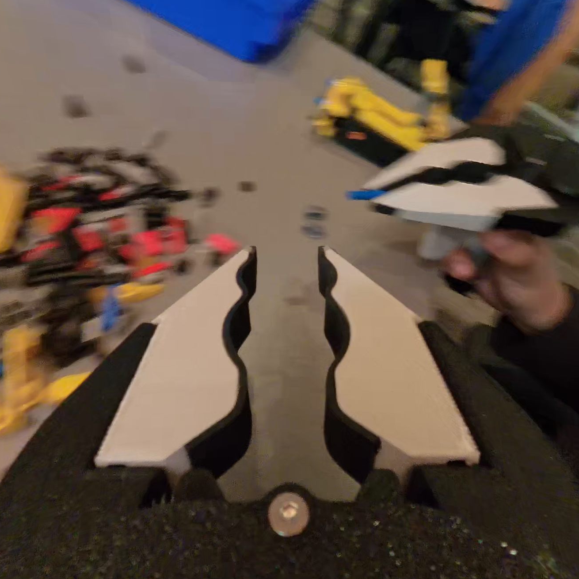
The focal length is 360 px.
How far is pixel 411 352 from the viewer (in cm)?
8.5

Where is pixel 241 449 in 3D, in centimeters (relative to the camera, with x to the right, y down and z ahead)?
(-1.0, 3.4, 7.6)

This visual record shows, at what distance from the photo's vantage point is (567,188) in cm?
20.6

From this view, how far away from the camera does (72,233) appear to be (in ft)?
0.61

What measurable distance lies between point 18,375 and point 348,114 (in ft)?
0.99

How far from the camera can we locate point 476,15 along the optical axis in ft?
4.21

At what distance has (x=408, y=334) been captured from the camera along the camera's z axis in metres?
0.09

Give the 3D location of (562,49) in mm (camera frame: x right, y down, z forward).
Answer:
(1554, -1360, 2000)

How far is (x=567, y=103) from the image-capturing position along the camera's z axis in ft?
11.24

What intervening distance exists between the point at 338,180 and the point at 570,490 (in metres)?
0.28

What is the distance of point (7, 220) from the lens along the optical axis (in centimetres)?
17.0

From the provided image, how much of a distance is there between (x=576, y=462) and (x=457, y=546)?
232 mm

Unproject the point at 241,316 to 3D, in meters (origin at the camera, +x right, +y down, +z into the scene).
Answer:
(-0.014, 0.008, 0.101)

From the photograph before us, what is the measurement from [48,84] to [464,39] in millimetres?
1953

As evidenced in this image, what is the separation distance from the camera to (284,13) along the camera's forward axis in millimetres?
348

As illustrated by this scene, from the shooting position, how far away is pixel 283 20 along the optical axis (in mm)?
360
